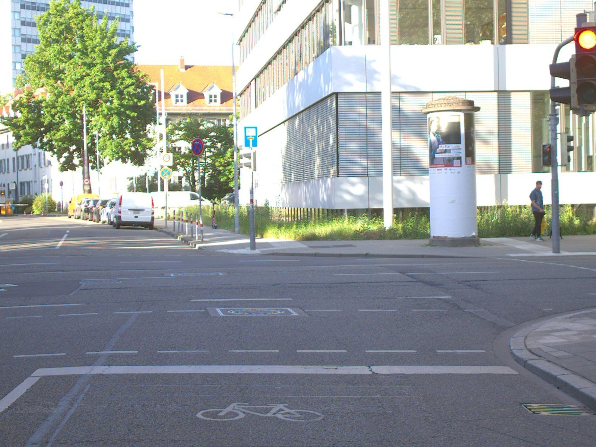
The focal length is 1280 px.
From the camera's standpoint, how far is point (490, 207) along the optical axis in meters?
41.9

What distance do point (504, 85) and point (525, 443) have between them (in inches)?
1584

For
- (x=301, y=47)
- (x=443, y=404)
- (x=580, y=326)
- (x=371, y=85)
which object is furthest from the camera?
(x=301, y=47)

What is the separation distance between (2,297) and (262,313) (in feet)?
18.0

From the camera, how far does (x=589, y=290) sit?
19907 mm

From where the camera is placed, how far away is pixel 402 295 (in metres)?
19.4

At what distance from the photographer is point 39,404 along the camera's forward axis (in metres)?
9.56

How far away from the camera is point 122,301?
18.7 metres

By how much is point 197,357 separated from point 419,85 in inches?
1411

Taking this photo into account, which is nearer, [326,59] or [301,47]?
[326,59]

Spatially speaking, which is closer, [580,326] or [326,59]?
[580,326]

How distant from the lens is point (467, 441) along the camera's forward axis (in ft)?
27.2

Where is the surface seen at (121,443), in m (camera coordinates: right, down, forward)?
(-1.11, 1.38, 8.07)

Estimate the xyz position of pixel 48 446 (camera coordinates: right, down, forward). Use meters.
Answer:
(-1.55, 1.38, 7.96)

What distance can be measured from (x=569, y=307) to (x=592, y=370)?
6.57m

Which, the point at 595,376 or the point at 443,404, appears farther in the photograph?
the point at 595,376

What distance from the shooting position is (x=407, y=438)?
27.4 ft

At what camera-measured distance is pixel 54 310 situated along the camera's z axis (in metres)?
17.6

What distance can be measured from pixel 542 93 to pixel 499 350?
35.9 m

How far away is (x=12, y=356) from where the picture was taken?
41.8 ft

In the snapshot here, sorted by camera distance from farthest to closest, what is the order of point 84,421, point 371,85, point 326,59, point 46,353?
point 326,59
point 371,85
point 46,353
point 84,421

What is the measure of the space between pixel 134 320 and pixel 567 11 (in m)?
35.7

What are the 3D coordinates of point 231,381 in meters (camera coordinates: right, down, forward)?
(-0.55, 1.32, 10.73)
